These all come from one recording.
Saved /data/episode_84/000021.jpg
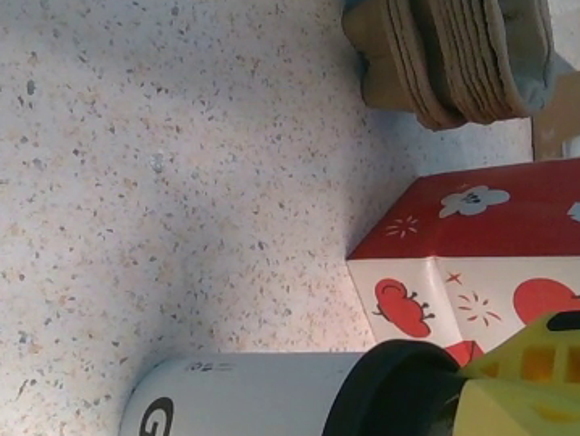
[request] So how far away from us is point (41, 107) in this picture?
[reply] about 8.7 inches
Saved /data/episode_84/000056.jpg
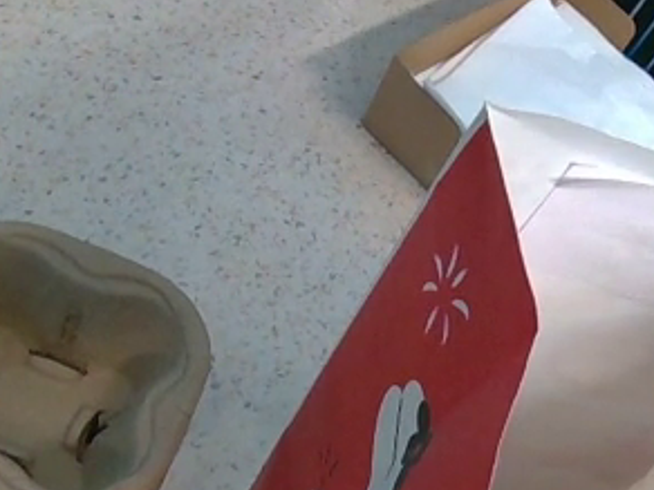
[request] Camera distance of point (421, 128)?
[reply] about 20.0 inches
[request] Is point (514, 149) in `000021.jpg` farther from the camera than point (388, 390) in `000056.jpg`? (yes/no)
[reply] yes
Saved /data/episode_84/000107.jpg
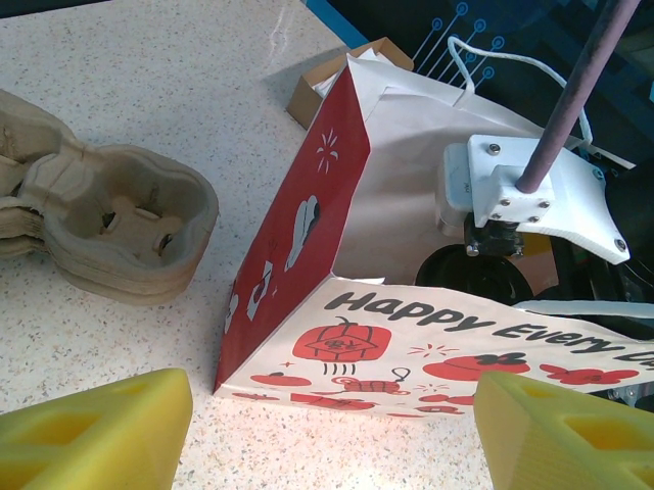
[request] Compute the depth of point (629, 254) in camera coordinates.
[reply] about 6.9 inches
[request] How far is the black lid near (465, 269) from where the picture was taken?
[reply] about 10.7 inches
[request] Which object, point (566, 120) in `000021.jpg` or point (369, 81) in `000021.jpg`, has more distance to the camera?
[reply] point (566, 120) in `000021.jpg`
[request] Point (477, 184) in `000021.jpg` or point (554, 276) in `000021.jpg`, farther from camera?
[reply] point (477, 184) in `000021.jpg`
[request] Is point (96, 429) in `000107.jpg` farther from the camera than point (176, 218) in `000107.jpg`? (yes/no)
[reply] no
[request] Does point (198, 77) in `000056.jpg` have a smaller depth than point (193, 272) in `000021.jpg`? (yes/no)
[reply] no
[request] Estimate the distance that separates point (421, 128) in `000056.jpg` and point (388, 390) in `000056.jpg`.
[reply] about 12.5 inches
